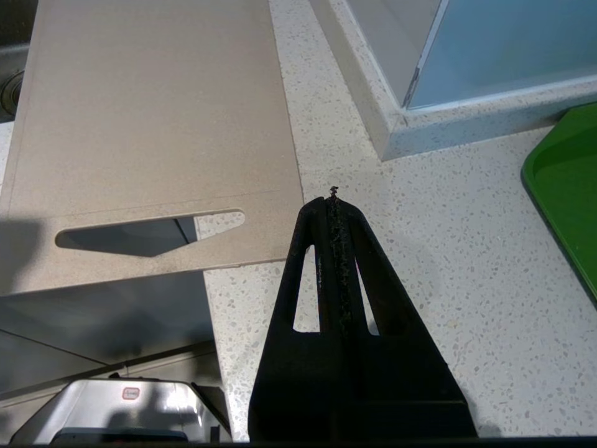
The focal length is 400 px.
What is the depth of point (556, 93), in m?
0.338
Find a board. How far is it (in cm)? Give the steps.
Location: (147, 124)
Opposite edges: (10, 147), (293, 147)
Span in pixels = 293 - 10 = 283 px
Physical span ≈ 25.5 cm
Depth = focal length · physical span / span in pixels = 400 · 25.5 / 283 = 36.0 cm
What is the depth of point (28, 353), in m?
0.761
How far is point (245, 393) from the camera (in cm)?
26.9
